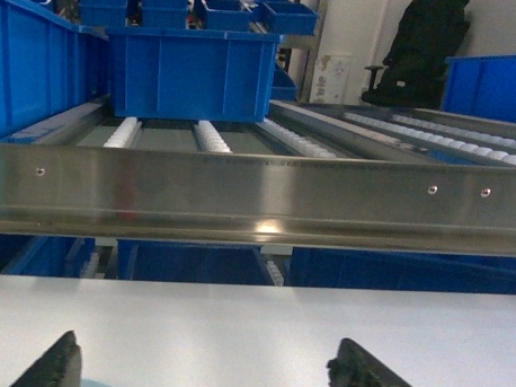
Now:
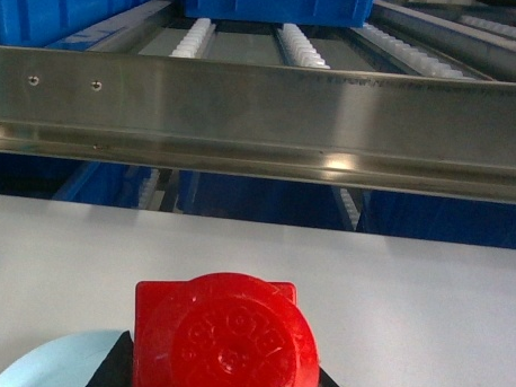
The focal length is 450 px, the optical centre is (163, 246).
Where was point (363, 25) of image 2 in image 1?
[264, 120]
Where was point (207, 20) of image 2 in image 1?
[134, 119]
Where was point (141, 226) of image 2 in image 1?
[83, 292]
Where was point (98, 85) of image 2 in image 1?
[41, 171]
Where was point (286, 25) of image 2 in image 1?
[201, 121]
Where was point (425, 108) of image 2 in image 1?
[302, 180]
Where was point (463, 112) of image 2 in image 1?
[330, 182]
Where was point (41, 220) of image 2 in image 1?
out of view
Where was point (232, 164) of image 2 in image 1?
[158, 231]
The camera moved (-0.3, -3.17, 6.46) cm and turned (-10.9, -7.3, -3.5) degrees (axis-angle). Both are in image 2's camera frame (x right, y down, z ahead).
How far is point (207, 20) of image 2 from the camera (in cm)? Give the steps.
Same point in image 1: (134, 119)
Lens distortion: small
With the camera's turn undone = (134, 119) rotated by (10.9, 7.3, 3.5) degrees = (203, 20)
Parallax in x = 203 - 207 = -4 px, too small to triangulate
Estimated depth ~ 78.0 cm
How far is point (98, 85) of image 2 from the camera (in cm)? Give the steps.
Same point in image 1: (41, 171)
Lens distortion: small
With the camera's turn undone = (41, 171) rotated by (10.9, 7.3, 3.5) degrees = (104, 76)
Parallax in y = 76 - 85 = -9 px, too small to triangulate
Estimated depth ~ 39.3 cm
